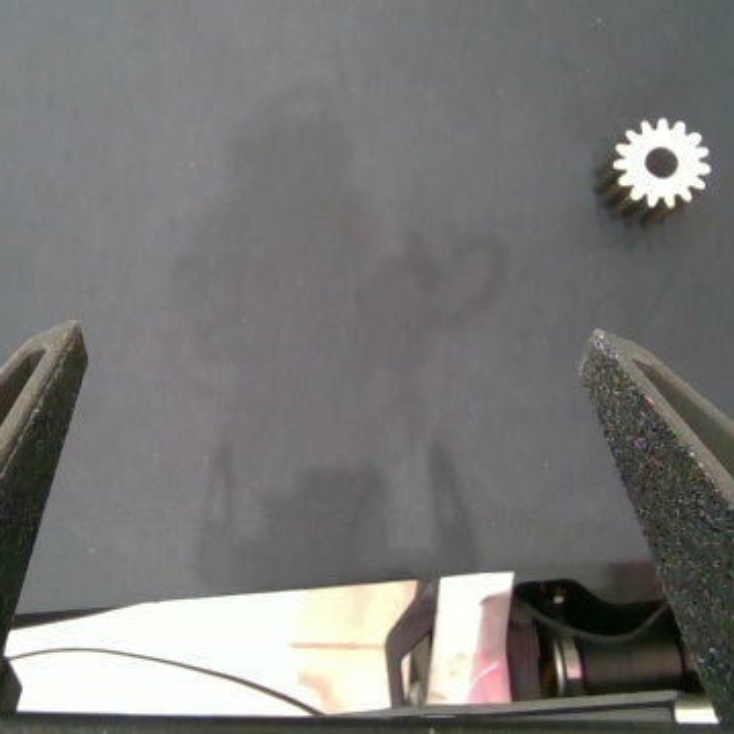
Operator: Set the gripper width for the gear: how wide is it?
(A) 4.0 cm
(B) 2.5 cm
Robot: A
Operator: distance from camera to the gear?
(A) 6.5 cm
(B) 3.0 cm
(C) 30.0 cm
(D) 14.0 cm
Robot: C
